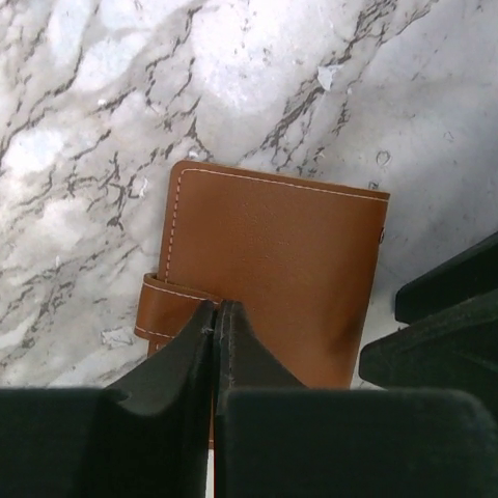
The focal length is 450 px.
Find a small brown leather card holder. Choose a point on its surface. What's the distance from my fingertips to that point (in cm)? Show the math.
Where the fingertips would meet: at (218, 311), depth ≈ 14.9 cm
Small brown leather card holder: at (271, 236), depth ≈ 15.9 cm
Forward = object depth − fingertip depth = 15.9 − 14.9 = 1.0 cm
Right of the fingertips ≈ 1.8 cm
Down from the fingertips ≈ -2.5 cm
Distance = √(forward² + right² + down²) = √(1.0² + 1.8² + (-2.5)²) = 3.2 cm
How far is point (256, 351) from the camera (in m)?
0.098
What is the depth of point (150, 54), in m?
0.152
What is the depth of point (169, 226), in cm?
16.1
